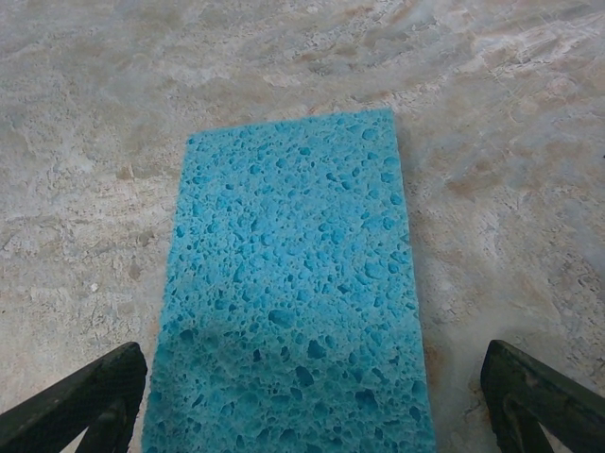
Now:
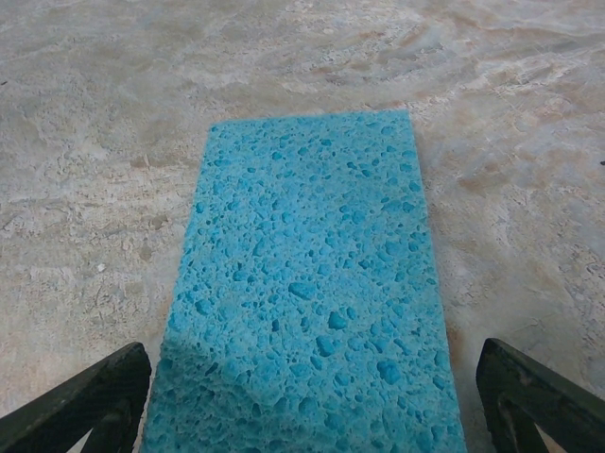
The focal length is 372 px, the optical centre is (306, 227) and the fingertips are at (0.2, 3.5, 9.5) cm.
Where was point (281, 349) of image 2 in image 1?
[262, 380]
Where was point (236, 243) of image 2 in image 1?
[217, 268]
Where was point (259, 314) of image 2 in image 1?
[241, 344]
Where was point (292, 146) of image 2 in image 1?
[270, 157]
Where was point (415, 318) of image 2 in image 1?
[393, 346]
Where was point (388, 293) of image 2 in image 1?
[367, 320]
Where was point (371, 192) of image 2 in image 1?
[350, 206]
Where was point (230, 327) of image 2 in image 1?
[214, 358]
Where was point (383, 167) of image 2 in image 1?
[363, 178]
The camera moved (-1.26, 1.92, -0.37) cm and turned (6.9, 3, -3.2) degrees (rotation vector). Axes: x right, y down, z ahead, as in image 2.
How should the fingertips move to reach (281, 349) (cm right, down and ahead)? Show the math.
Match in image 1: (262, 380)
Lens distortion: small
With the camera's turn undone = (262, 380) rotated by (-6.9, -3, 3.2) degrees = (228, 433)
Shift in y = 433 − 349 = 84 px
Pixels from centre = 433 − 227 = 206 px
Depth = (focal length × move down − pixels from centre × move ahead) ÷ shift = (372 × 1.92 − 206 × (-0.37)) ÷ 84 = (714.24 − (-76.22)) ÷ 84 = 790.46 ÷ 84 = 9.4 cm
Right of the camera = (x − centre x) × depth ÷ focal length = (281 − 306) × 9.4 ÷ 372 = -0.6 cm
Down from the camera = (y − centre y) × depth ÷ focal length = (349 − 227) × 9.4 ÷ 372 = 3.1 cm
Offset = (right, down, depth) − fingertips = (-0.6, 3.1, 9.4) − (0.2, 3.5, 9.5) = (-0.8, -0.4, -0.1) cm
Between the fingers? yes
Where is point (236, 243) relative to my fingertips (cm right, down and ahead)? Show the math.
Match in image 1: (217, 268)
Lens distortion: small
With the camera's turn undone = (217, 268) rotated by (-6.9, -3, 3.2) degrees = (191, 309)
Shift in y = 309 − 243 = 66 px
Pixels from centre = 309 − 227 = 82 px
Depth = (focal length × move down − pixels from centre × move ahead) ÷ shift = (372 × 1.92 − 82 × (-0.37)) ÷ 66 = (714.24 − (-30.34)) ÷ 66 = 744.58 ÷ 66 = 11.3 cm
Right of the camera = (x − centre x) × depth ÷ focal length = (236 − 306) × 11.3 ÷ 372 = -2.1 cm
Down from the camera = (y − centre y) × depth ÷ focal length = (243 − 227) × 11.3 ÷ 372 = 0.5 cm
Offset = (right, down, depth) − fingertips = (-2.1, 0.5, 11.3) − (0.2, 3.5, 9.5) = (-2.3, -3.0, 1.8) cm
Between the fingers? no
